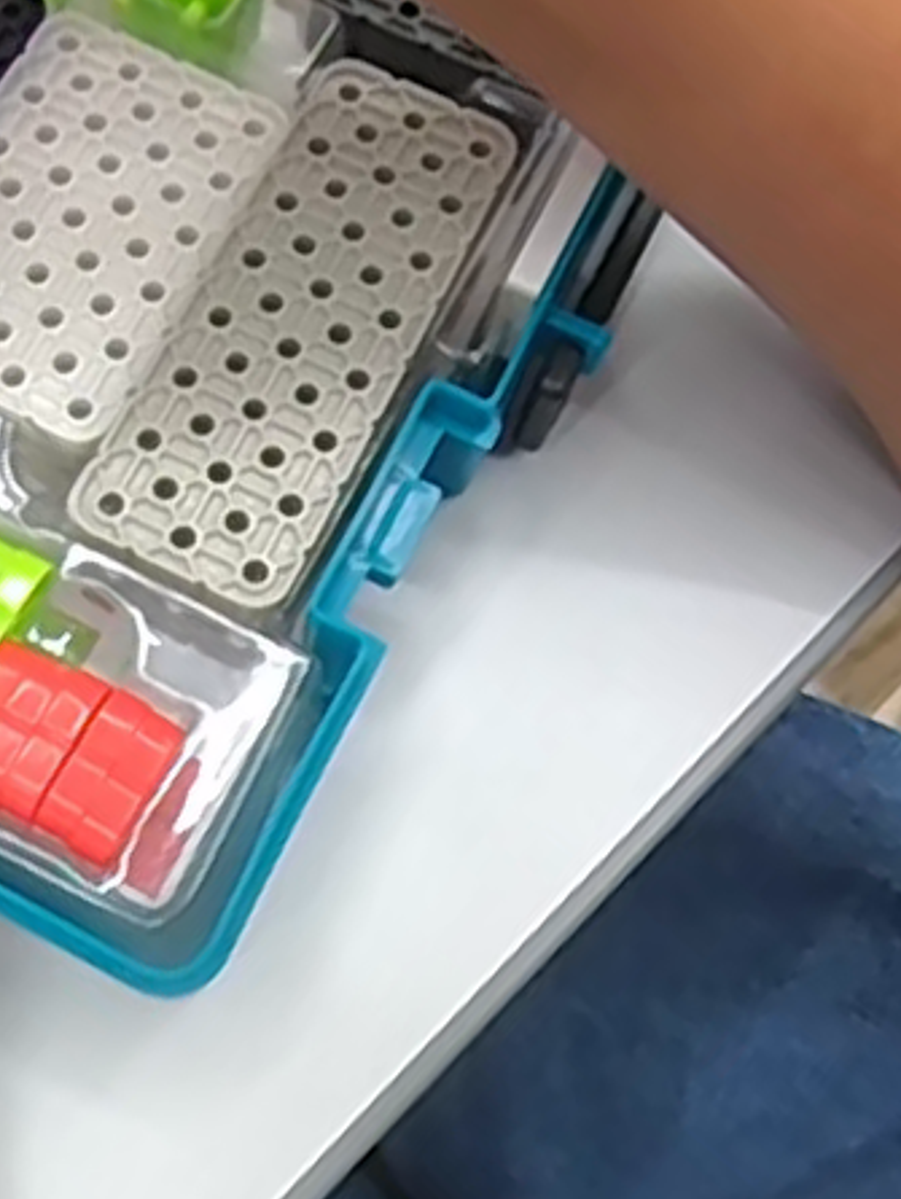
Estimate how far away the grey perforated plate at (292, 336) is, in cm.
24.8
